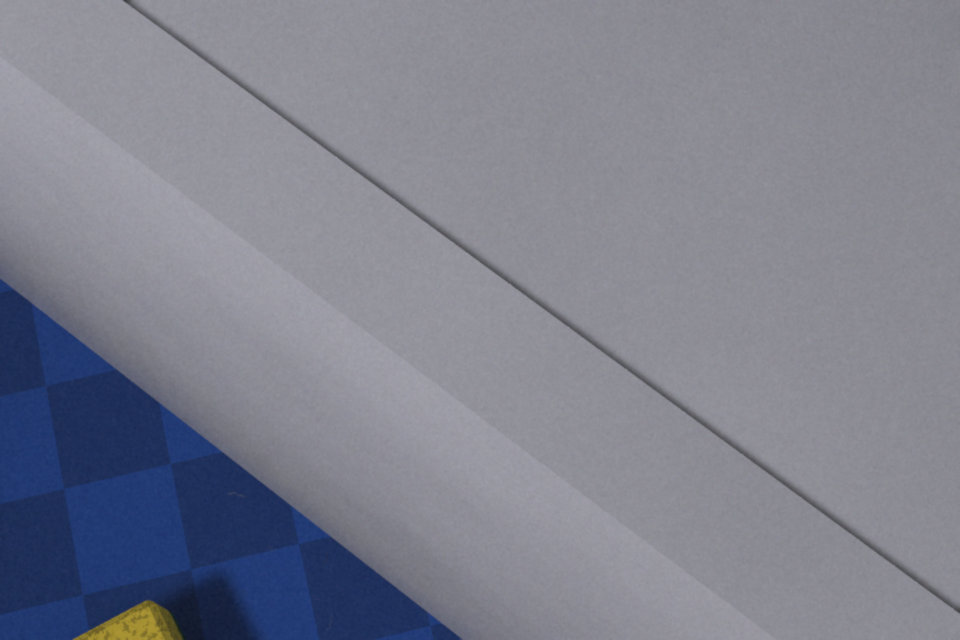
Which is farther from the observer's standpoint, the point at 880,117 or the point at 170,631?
the point at 170,631

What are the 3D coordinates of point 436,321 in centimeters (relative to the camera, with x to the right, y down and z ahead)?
(-0.5, 0.0, 20.4)

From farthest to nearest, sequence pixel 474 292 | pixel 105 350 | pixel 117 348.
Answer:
pixel 105 350 → pixel 117 348 → pixel 474 292

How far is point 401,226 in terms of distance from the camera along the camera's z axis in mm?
207

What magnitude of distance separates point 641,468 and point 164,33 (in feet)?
0.252

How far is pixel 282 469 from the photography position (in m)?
0.450

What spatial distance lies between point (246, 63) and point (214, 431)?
0.295m

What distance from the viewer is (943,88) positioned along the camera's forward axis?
21.1 centimetres

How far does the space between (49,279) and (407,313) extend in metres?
0.255

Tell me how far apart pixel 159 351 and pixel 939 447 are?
0.781 ft

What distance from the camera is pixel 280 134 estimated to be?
0.689 feet

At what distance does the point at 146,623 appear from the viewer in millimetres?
505

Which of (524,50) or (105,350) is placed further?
(105,350)

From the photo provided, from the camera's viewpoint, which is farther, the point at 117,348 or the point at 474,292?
the point at 117,348

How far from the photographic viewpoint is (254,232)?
0.207 meters

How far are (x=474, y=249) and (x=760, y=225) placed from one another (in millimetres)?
33

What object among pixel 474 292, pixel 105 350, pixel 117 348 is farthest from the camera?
pixel 105 350

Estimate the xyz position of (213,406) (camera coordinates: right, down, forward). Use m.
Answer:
(-0.064, 0.021, 0.430)

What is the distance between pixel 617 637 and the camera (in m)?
0.284

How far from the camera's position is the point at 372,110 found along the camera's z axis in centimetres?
21.1

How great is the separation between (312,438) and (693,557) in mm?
154

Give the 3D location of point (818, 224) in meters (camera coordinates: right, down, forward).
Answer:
(0.039, -0.011, 0.207)

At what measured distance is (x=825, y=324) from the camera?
204mm
